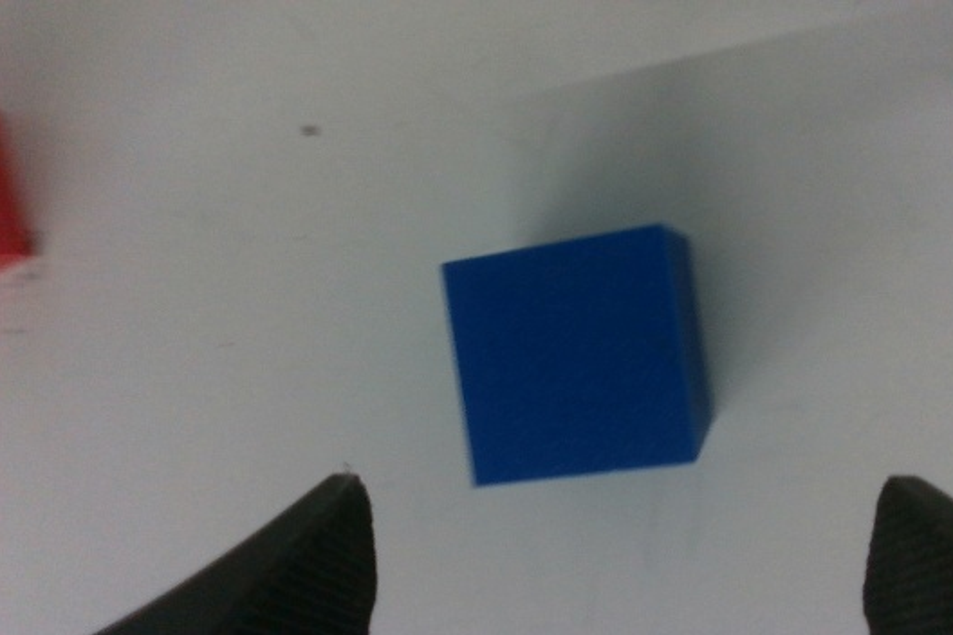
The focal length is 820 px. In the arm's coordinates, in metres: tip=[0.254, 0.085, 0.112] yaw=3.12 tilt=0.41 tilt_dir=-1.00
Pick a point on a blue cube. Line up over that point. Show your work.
Blue cube: pixel (571, 309)
Where the gripper would land: (670, 465)
Gap right in the image ≈ -0.022 m
Gap up in the image ≈ 0.034 m
Image right, in the arm's axes = (cos(yaw), sin(yaw)) = (cos(3.12), sin(3.12)) = (-1.000, 0.022)
Image up, in the arm's axes = (-sin(yaw), cos(yaw)) = (-0.022, -1.000)
Move = gap right × image right + gap up × image up = -0.022 × (-1.000, 0.022) + 0.034 × (-0.022, -1.000) = (0.021, -0.034) m
New position = tip + move = (0.254, 0.085) + (0.021, -0.034) = (0.275, 0.051) m
Length of the move = √(0.021² + (-0.034)²) = 0.040 m
Lined up before the move (within 0.02 m)? 0.040 ≥ 0.02, so no
